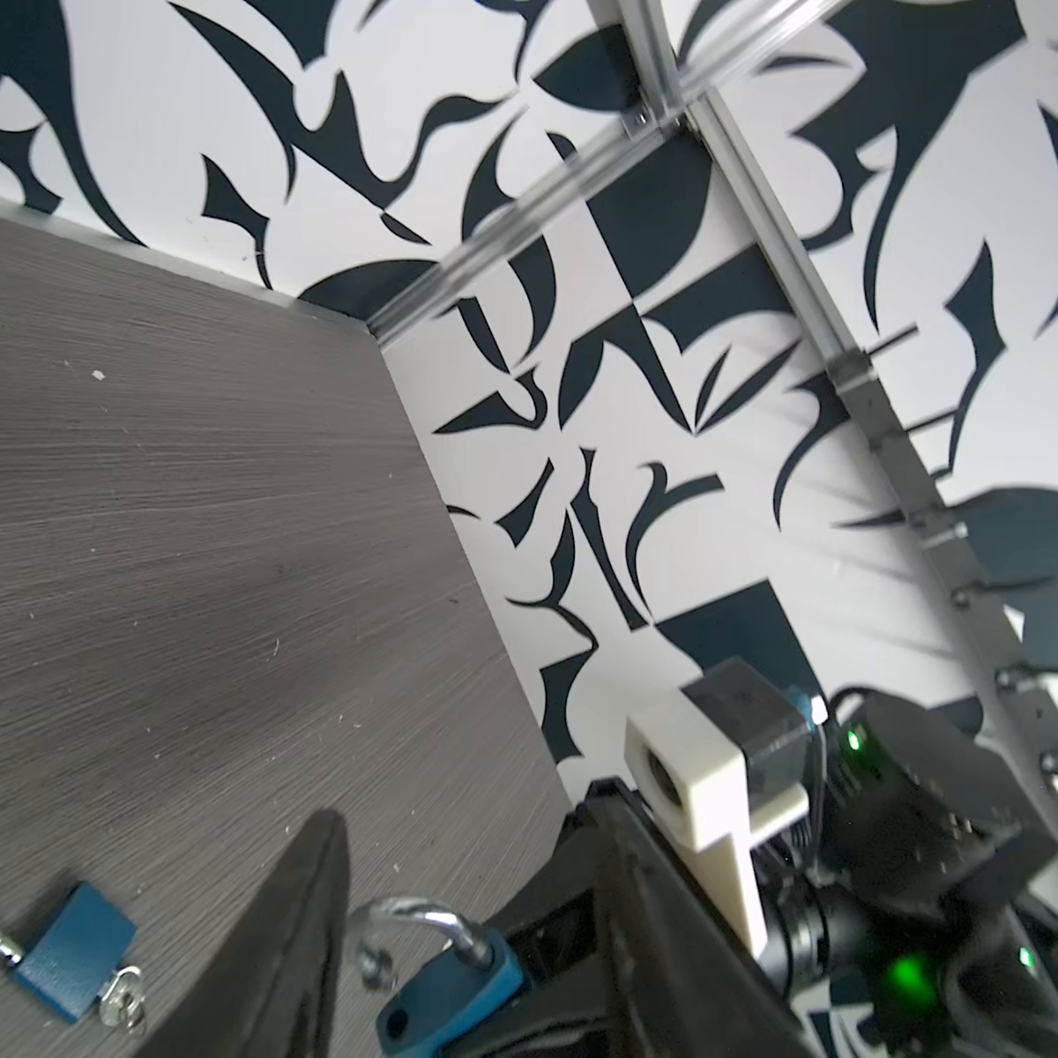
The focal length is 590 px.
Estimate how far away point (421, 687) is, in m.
0.549
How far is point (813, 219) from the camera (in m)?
0.604
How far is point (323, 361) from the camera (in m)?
0.640
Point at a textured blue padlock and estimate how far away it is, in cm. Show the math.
Location: (70, 964)
Opposite edges: (46, 928), (111, 977)
Size in pixels = √((111 − 46)² + (977 − 928)²) = 81 px
Actual size ≈ 3.5 cm
Distance = focal length × actual size ÷ size in pixels = 590 × 3.5 ÷ 81 = 25.5 cm
